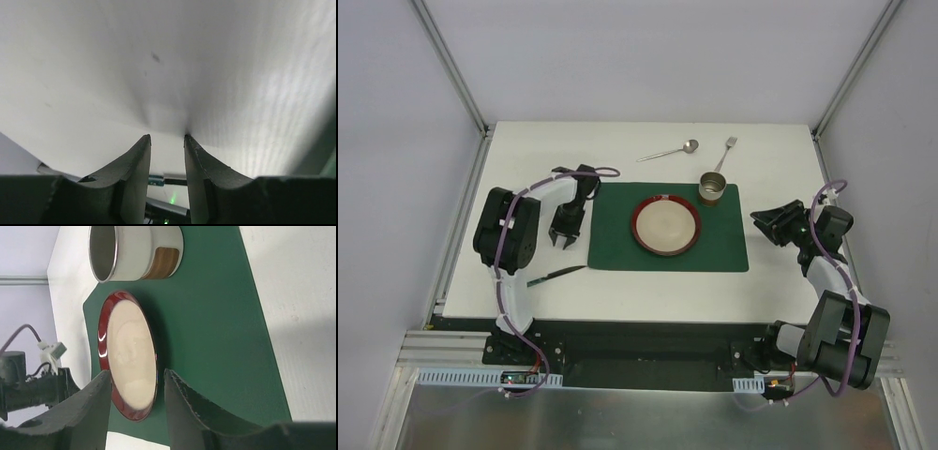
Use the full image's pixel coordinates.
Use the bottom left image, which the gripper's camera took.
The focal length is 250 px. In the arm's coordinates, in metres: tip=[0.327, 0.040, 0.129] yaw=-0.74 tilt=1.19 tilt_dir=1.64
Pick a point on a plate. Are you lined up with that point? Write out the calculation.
Plate: pixel (126, 348)
Going straight down, the gripper lands at: (262, 353)
Error right in the image: about -0.226 m
Error up in the image: about -0.034 m
Image right, in the arm's axes = (cos(yaw), sin(yaw)) = (cos(-0.74), sin(-0.74)) = (0.738, -0.674)
Image up, in the arm's axes = (-sin(yaw), cos(yaw)) = (0.674, 0.738)
Move = error right * image right + error up * image up = -0.226 * (0.738, -0.674) + (-0.034) * (0.674, 0.738) = (-0.190, 0.127) m
Target = tip + move = (0.327, 0.040) + (-0.190, 0.127) = (0.137, 0.167) m
Length of the move = sqrt((-0.190)^2 + 0.127^2) = 0.229 m
Lined up (within 0.02 m)? 0.229 >= 0.02, so no
